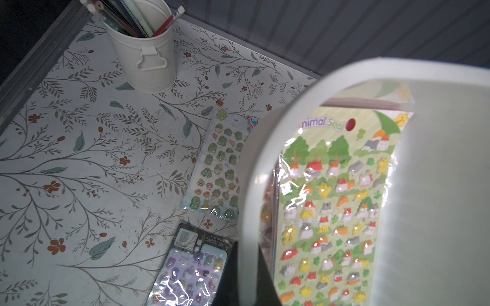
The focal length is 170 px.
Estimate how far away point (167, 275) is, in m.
0.25
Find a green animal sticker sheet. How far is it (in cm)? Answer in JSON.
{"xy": [213, 189], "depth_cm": 30.7}
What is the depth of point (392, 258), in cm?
14.0
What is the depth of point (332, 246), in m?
0.13
